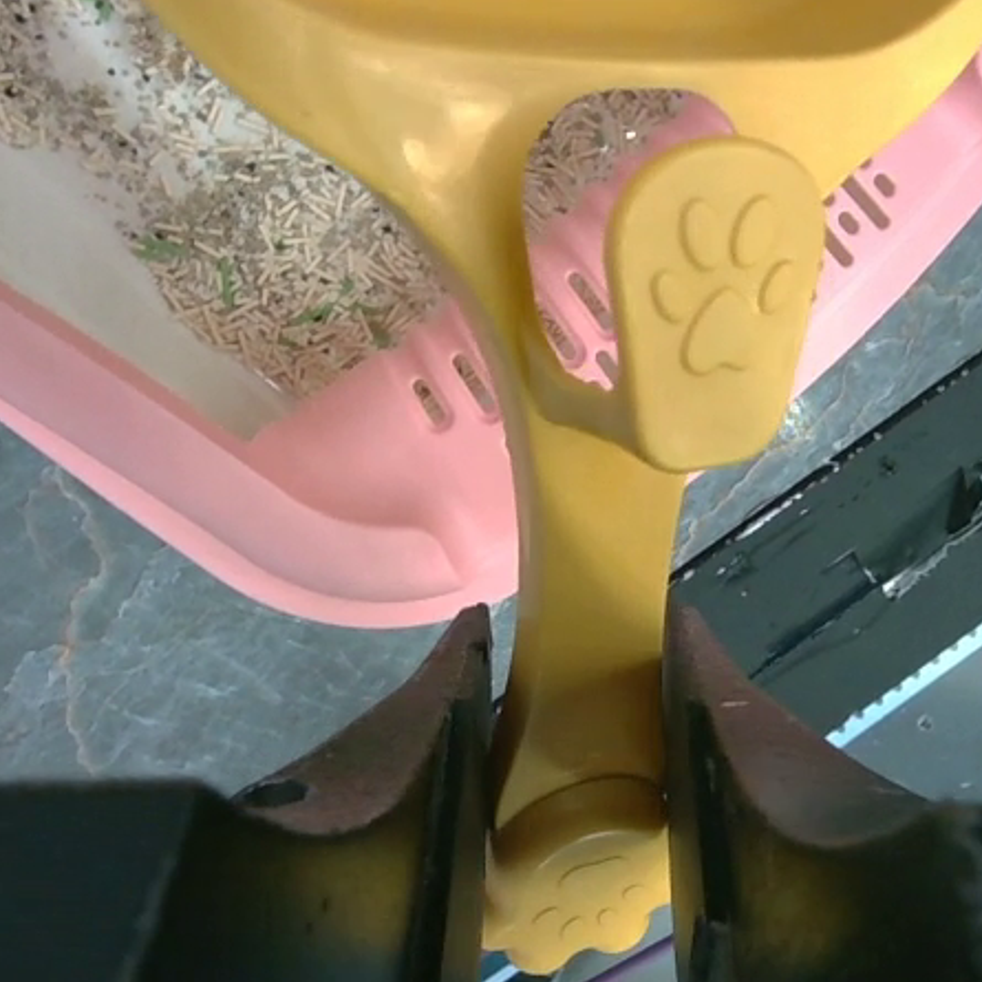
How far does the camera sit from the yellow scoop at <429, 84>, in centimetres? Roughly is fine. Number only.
8
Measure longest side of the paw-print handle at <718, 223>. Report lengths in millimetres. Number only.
31
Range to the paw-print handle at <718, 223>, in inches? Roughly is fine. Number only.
3
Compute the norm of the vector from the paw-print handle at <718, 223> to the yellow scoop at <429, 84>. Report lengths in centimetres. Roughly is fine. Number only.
3
